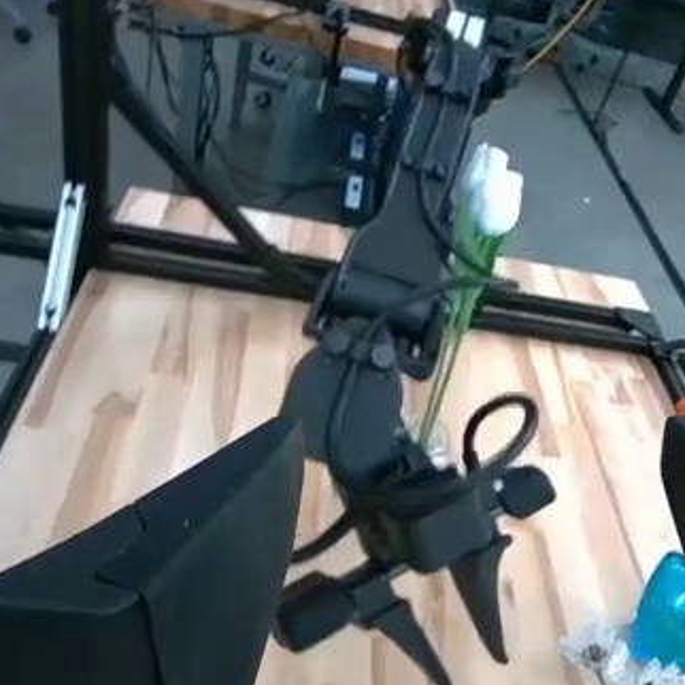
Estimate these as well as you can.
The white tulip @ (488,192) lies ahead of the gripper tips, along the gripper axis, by 36.1 centimeters.
